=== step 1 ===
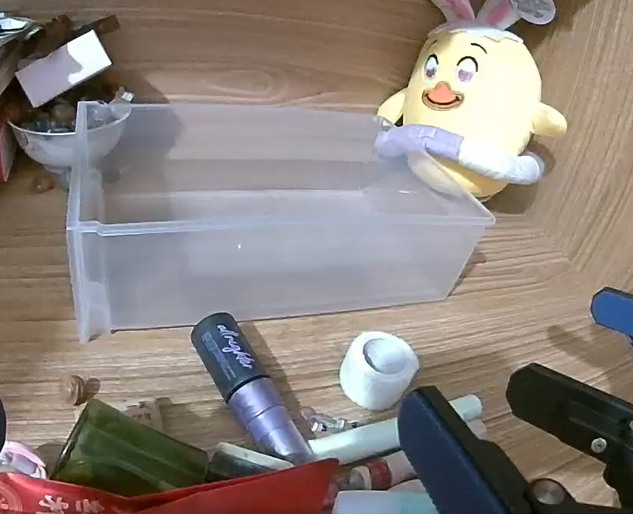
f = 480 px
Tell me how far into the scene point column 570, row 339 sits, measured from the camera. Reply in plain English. Maybe 34.5 cm.
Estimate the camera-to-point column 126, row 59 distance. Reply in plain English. Maybe 38.9 cm.
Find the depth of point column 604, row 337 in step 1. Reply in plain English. The depth is 36.0 cm.
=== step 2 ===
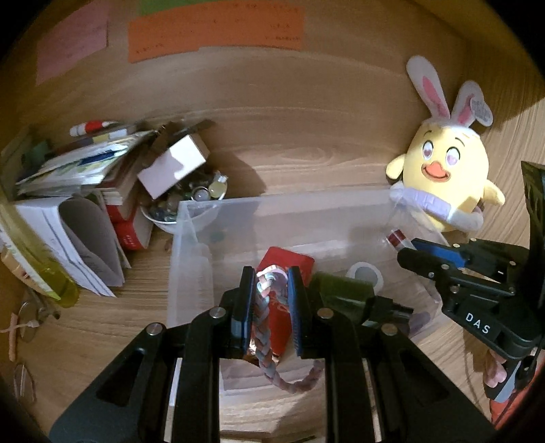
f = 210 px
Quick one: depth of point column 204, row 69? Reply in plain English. The depth is 18.7 cm.
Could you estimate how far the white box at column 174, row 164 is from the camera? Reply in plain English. The camera is 18.8 cm from the white box at column 174, row 164.
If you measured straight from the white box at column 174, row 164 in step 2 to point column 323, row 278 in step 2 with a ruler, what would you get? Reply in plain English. My estimate is 17.9 cm.
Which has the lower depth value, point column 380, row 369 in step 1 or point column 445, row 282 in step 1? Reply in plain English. Point column 380, row 369 in step 1 is in front.
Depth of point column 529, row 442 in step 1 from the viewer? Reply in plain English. Depth: 25.4 cm.
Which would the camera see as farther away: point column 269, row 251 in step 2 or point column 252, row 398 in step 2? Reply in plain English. Point column 269, row 251 in step 2, I'd say.
